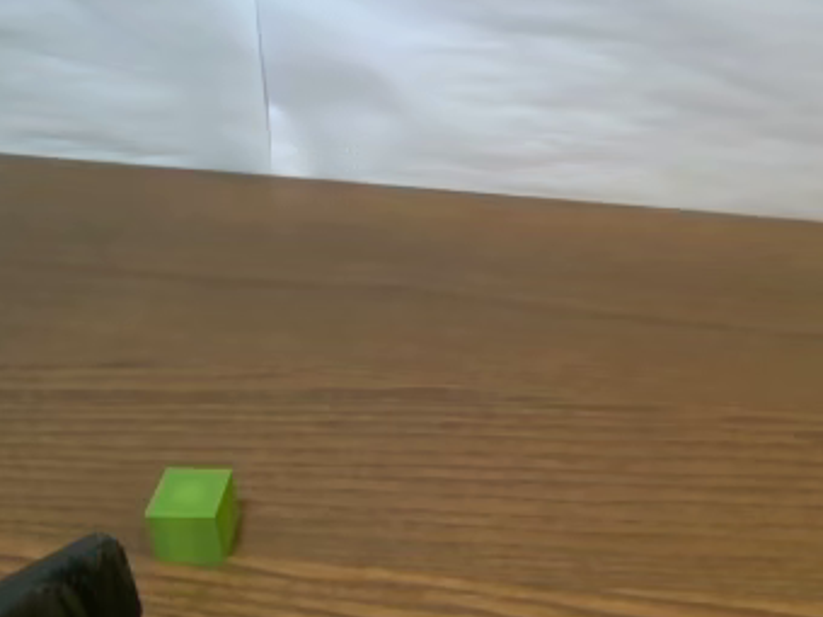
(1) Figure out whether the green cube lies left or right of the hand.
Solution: left
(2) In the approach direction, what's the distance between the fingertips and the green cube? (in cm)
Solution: around 15.9 centimetres
